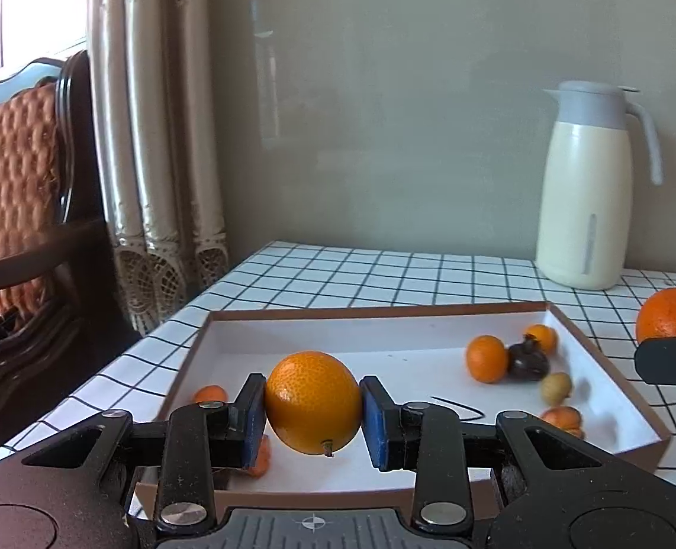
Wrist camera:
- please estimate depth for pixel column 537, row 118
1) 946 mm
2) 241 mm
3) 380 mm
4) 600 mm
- 4) 600 mm
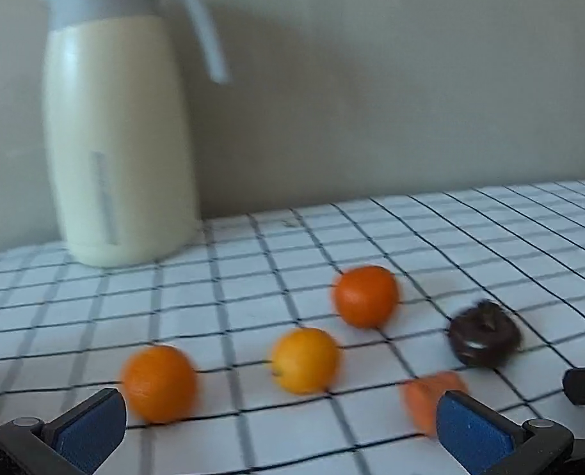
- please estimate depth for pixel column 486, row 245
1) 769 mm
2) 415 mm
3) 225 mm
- 2) 415 mm
